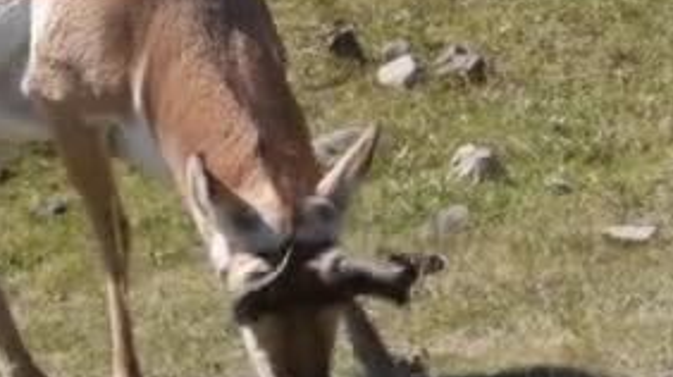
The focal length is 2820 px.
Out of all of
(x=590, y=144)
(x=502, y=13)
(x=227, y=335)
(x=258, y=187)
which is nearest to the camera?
(x=258, y=187)

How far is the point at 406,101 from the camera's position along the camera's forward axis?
48.6 ft

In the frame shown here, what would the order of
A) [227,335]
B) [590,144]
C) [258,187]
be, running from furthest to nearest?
1. [590,144]
2. [227,335]
3. [258,187]

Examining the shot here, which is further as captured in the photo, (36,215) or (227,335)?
(36,215)

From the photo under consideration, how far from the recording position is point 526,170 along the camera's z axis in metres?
13.3

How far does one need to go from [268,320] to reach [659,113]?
5.47m

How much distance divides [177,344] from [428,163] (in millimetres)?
2734

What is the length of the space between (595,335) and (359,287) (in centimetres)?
180

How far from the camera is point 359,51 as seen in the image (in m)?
15.6

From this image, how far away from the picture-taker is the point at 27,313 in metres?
12.6

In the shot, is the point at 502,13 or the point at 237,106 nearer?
the point at 237,106

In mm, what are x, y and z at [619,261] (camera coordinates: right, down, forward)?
(1148, 296, 11498)

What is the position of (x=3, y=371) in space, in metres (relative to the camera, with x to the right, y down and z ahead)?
(-1.32, 0.73, 11.17)

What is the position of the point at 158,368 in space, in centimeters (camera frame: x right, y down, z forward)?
(-70, 71, 1111)

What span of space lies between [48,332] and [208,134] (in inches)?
117

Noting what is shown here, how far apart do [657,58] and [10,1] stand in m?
5.20

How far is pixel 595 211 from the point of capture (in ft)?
40.6

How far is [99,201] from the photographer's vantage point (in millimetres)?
10378

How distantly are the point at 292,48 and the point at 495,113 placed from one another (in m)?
1.88

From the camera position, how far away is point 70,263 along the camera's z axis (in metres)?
13.2

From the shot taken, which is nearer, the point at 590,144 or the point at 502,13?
the point at 590,144

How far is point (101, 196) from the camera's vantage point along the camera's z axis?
34.0 ft

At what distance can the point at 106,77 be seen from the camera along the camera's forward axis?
10.0 meters
